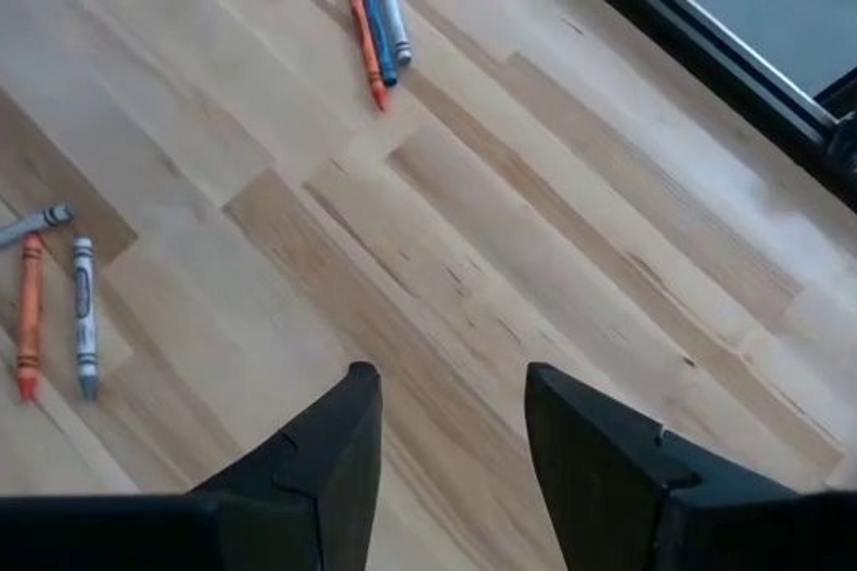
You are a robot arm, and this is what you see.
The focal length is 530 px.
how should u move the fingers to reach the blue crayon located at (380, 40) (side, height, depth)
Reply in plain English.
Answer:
Move 1.2 inches left, 3.5 inches up and 10.5 inches forward.
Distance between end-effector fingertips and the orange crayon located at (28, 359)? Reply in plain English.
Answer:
Roughly 10.9 inches.
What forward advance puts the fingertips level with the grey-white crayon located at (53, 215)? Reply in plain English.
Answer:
7.8 inches in the pointing direction.
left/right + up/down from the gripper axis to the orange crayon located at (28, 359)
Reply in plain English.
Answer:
To center the orange crayon located at (28, 359) on the tool axis, the gripper moves 8.6 inches left and 3.0 inches down.
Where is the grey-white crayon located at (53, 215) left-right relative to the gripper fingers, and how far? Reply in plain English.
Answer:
Looks like 8.5 inches left.
